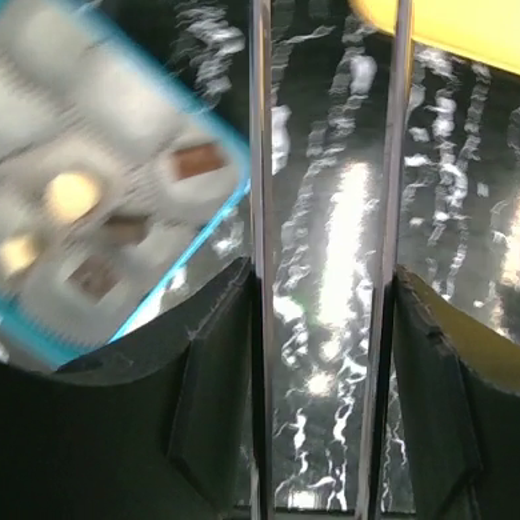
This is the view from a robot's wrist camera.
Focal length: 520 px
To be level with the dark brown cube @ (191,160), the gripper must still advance 178 mm.
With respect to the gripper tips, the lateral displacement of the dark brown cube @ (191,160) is 98 mm to the left.
